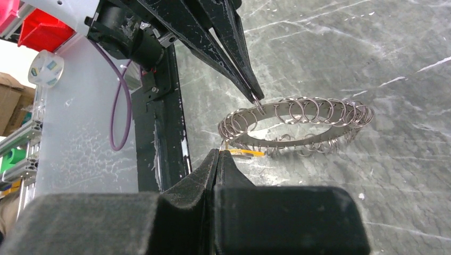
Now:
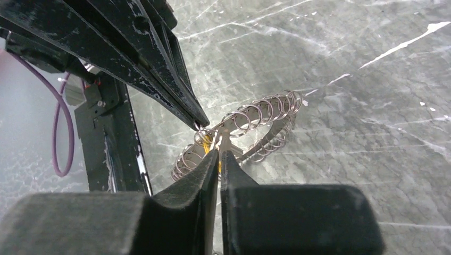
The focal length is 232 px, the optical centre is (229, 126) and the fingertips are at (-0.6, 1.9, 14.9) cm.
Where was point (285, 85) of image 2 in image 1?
[333, 84]
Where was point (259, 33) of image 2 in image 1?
[311, 32]
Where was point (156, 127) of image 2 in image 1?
[201, 115]
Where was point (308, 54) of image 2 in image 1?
[360, 55]
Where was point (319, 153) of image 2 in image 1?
[362, 155]
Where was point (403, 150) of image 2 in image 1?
out of view
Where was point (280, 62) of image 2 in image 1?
[329, 61]
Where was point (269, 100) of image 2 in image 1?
[316, 101]
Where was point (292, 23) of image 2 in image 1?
[346, 23]
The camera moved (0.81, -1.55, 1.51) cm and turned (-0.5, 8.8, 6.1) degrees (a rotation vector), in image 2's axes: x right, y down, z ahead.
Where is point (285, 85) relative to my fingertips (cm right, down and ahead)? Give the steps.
Match in image 1: (333, 84)
Lens distortion: small
Without the rotation = (333, 84) rotated by (0.5, -8.8, -6.1) degrees = (288, 76)
Shift in y = 76 - 85 = -9 px, too small to triangulate
Depth by eye: about 30.8 cm
Right of the camera = (x - centre x) * depth / focal length = (285 - 229) * 30.8 / 232 = 7.4 cm
Down from the camera = (y - centre y) * depth / focal length = (85 - 126) * 30.8 / 232 = -5.4 cm
From the fingertips = (right, down, depth) - fingertips = (7.4, -5.4, 30.8) - (-0.6, 1.9, 14.9) = (8.0, -7.3, 15.9) cm
Between the fingers? no
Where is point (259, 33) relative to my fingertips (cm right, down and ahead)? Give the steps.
Match in image 1: (311, 32)
Lens distortion: small
Without the rotation = (311, 32) rotated by (0.5, -8.8, -6.1) degrees = (263, 27)
Shift in y = 27 - 33 = -6 px, too small to triangulate
Depth by eye: about 34.0 cm
Right of the camera: about 4.4 cm
Down from the camera: about -13.8 cm
From the fingertips = (right, down, depth) - fingertips = (4.4, -13.8, 34.0) - (-0.6, 1.9, 14.9) = (5.0, -15.7, 19.1) cm
Between the fingers? no
